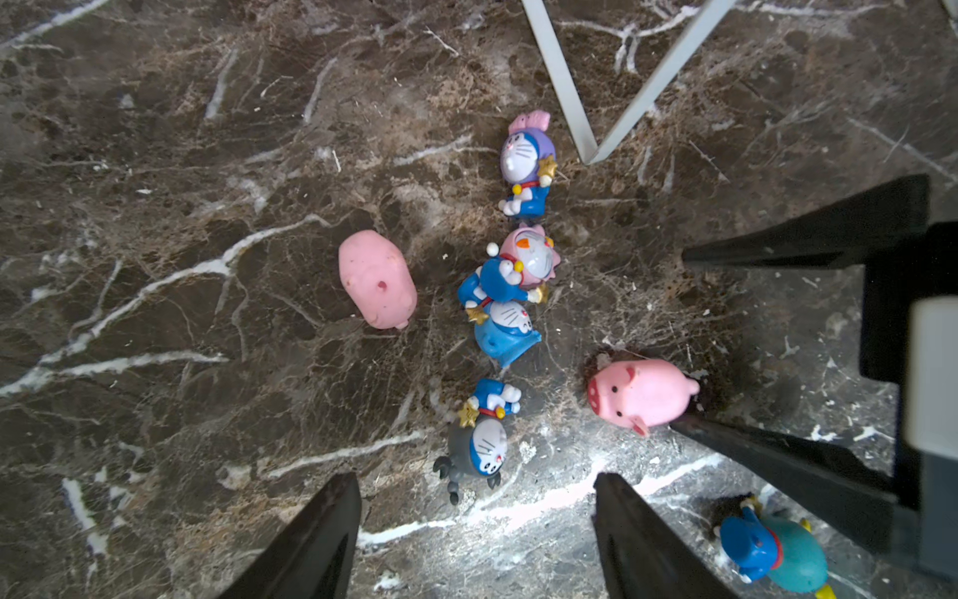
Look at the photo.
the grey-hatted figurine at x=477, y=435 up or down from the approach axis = down
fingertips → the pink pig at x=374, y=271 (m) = 0.10
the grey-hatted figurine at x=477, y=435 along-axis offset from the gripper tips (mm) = 49
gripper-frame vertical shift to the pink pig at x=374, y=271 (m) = up 0.03
